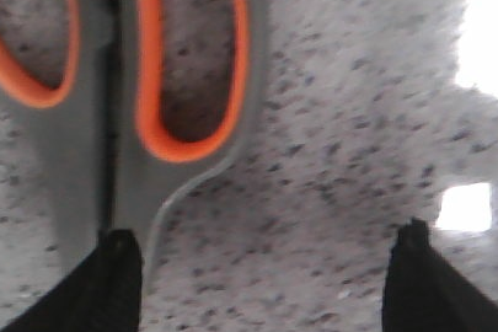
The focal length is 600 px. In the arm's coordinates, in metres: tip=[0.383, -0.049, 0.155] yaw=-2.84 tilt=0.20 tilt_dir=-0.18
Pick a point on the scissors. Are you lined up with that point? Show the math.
Scissors: pixel (116, 169)
Where the gripper would land: (287, 202)
Error right in the image ≈ -0.041 m
Error up in the image ≈ 0.007 m
Image right, in the arm's axes = (cos(yaw), sin(yaw)) = (cos(-2.84), sin(-2.84)) = (-0.955, -0.297)
Image up, in the arm's axes = (-sin(yaw), cos(yaw)) = (0.297, -0.955)
Move = error right × image right + error up × image up = -0.041 × (-0.955, -0.297) + 0.007 × (0.297, -0.955) = (0.041, 0.005) m
Target = tip + move = (0.383, -0.049) + (0.041, 0.005) = (0.424, -0.044) m
Length of the move = √(0.041² + 0.005²) = 0.041 m
Lined up (within 0.02 m)? 0.041 ≥ 0.02, so no
